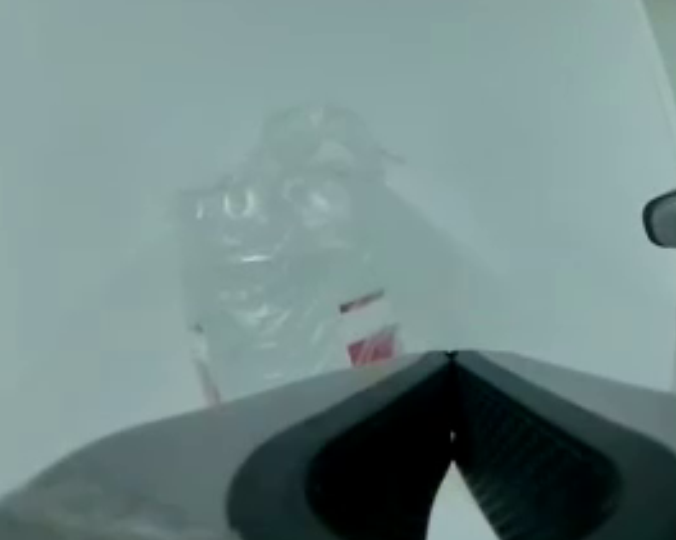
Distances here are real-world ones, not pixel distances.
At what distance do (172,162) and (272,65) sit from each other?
0.260m

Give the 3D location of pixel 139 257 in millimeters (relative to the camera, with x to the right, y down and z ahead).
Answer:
(-347, -10, 684)

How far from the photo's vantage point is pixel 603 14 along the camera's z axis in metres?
0.795

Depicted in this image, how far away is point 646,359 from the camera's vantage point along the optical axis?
2.932ft

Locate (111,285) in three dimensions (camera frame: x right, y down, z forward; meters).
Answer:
(-0.397, 0.042, 0.681)

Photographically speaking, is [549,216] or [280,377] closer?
[280,377]

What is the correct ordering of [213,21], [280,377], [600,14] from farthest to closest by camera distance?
[600,14]
[213,21]
[280,377]

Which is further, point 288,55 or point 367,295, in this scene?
point 288,55

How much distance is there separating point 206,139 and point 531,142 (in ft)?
2.302

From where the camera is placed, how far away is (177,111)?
66.7 centimetres

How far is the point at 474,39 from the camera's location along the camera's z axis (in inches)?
29.09

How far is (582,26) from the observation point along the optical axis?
0.785 metres

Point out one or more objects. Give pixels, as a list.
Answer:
- bottle (288, 257)

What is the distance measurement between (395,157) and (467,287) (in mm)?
309

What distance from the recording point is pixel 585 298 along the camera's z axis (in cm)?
83.9

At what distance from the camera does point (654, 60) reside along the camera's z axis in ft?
2.768

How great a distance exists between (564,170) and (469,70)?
0.344m

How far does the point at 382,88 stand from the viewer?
718 mm
